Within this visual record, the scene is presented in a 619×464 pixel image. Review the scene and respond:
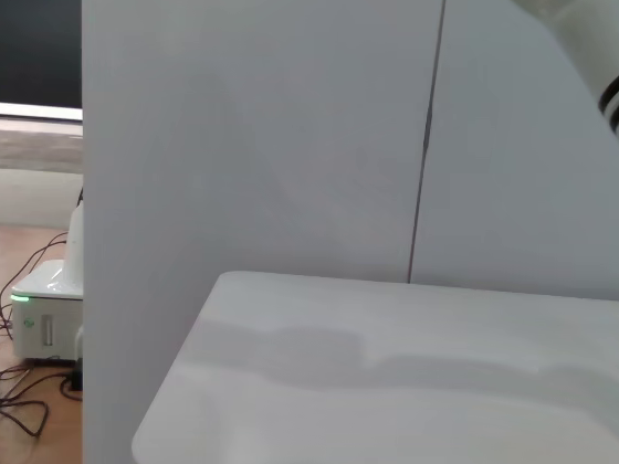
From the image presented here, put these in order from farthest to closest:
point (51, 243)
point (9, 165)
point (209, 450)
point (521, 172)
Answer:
point (9, 165) > point (51, 243) > point (521, 172) > point (209, 450)

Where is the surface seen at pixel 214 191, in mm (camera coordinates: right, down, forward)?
(-107, -46, 761)

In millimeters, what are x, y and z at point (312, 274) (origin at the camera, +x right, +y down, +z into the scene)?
(3, 50, 782)

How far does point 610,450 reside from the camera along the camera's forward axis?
45.0 cm

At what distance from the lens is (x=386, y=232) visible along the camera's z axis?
30.13 inches

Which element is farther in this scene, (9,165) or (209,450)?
(9,165)

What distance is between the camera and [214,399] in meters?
0.47

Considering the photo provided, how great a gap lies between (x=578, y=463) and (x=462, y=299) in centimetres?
30.6

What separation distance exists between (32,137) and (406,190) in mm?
4158

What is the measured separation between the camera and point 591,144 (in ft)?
2.40

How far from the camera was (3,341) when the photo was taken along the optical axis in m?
2.02

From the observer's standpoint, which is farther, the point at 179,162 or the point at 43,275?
the point at 43,275

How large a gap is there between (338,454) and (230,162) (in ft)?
1.34

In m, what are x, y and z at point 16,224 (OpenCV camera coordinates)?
(-1.346, -0.033, 3.154)

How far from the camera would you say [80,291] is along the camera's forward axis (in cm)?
190.1

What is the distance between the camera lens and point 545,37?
0.70 metres

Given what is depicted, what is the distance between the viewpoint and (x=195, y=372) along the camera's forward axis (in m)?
0.51

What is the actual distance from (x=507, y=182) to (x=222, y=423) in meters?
0.45

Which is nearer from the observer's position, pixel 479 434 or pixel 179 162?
pixel 479 434

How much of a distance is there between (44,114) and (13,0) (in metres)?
0.72

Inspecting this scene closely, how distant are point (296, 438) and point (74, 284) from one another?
164.3cm

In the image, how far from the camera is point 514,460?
1.411ft

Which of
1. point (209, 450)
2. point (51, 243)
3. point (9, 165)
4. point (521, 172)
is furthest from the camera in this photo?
point (9, 165)
